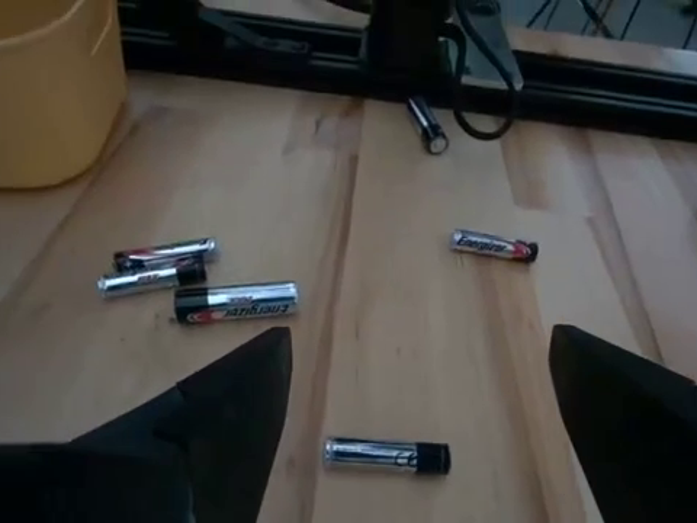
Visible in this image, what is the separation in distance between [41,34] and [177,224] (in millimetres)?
93

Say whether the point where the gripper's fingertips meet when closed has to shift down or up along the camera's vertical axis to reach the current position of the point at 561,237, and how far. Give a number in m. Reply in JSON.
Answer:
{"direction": "up", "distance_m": 0.032}

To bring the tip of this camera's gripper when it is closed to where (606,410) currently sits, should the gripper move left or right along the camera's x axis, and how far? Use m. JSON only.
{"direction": "right", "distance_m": 0.030}

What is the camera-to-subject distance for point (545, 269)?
0.776ft

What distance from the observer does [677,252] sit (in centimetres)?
25.4

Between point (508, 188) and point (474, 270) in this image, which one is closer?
point (474, 270)

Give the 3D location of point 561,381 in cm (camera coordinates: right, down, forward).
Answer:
(4.4, 2.5, 9.6)

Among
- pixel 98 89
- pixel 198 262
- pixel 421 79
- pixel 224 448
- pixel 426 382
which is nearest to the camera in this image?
pixel 224 448

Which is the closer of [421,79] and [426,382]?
[426,382]

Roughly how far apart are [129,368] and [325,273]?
0.09 metres

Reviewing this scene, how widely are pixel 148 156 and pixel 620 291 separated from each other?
0.863 ft

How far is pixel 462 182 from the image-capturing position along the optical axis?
0.920 feet

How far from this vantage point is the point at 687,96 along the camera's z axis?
0.36 metres

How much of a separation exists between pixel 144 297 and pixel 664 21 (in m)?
3.90

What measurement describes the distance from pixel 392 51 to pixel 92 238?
220 millimetres

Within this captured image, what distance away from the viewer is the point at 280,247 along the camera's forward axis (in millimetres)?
232

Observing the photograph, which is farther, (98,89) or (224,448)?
(98,89)

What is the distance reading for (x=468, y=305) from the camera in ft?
0.71

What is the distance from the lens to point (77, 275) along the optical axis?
211mm

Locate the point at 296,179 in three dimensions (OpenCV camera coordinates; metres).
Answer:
(-0.029, -0.046, 0.270)

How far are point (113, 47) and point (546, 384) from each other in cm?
27.6

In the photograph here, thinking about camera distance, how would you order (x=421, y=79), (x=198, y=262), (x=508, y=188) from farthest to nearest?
(x=421, y=79), (x=508, y=188), (x=198, y=262)

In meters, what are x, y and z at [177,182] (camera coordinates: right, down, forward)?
(-0.092, -0.043, 0.259)

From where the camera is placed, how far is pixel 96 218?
0.24 meters

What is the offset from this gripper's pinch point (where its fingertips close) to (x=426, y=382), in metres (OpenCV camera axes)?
(0.016, 0.029, 0.079)

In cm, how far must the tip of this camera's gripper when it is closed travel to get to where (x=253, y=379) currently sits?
4.0

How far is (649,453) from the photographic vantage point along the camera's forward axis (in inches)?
2.76
